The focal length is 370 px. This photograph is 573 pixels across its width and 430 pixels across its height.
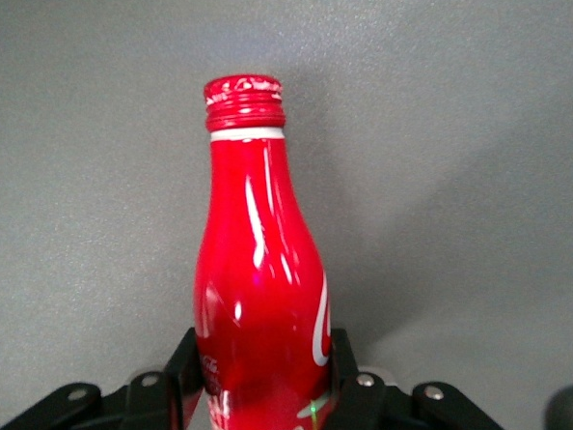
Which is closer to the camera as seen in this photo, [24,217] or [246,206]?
[246,206]

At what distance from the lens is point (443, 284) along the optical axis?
0.16 metres

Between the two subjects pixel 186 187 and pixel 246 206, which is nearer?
pixel 246 206

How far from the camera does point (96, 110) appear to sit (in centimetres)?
16.2

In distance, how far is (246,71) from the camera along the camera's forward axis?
0.16m

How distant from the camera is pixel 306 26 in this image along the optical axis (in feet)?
0.50

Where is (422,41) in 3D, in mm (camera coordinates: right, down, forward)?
(56, -71, 152)

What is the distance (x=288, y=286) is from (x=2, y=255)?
0.14 meters

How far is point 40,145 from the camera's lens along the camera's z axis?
0.541 ft

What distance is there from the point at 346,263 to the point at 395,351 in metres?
0.05

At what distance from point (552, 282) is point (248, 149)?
144mm

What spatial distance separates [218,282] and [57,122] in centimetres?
11.1

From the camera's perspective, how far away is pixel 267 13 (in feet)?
0.50

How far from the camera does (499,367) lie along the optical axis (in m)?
0.17

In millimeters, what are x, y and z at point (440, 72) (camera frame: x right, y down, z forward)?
(63, -59, 153)

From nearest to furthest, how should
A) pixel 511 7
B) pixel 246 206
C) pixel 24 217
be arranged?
pixel 246 206, pixel 511 7, pixel 24 217

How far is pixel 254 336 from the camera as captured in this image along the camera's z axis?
4.54 inches

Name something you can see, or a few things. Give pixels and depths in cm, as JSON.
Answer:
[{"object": "bottle", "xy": [260, 287], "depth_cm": 11.5}]
